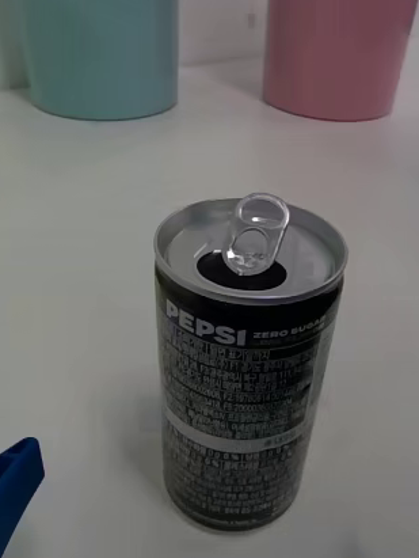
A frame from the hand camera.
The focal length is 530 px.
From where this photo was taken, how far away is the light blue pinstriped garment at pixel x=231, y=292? Not found
Locate a can and estimate the distance from the camera (cm). x=250, y=369, 13.6 centimetres
